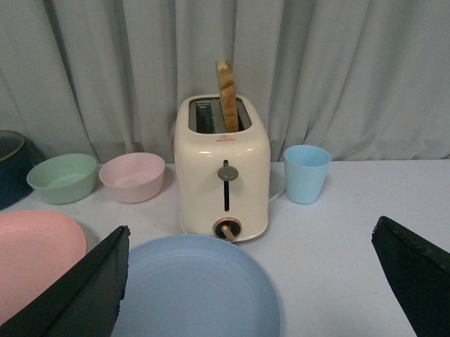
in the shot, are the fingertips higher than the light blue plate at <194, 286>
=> Yes.
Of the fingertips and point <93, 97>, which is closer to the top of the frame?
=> Point <93, 97>.
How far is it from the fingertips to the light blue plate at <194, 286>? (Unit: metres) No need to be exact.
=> 0.30 metres.
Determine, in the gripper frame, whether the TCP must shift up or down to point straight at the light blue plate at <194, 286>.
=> Down.
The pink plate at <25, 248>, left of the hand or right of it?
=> Left.
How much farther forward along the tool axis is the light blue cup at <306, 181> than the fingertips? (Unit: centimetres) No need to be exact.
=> 33 centimetres.
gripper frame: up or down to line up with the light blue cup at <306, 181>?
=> Down.
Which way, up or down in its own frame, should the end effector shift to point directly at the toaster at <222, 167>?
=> Down.
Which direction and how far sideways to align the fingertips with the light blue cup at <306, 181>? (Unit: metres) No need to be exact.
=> Right: 0.14 metres.
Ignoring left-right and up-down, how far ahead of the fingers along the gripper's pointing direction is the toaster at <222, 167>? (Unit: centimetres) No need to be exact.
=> 22 centimetres.
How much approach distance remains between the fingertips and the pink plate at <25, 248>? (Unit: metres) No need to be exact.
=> 0.23 metres.
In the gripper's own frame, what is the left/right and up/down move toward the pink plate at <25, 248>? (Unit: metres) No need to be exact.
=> Left: 0.29 metres / down: 0.26 metres.
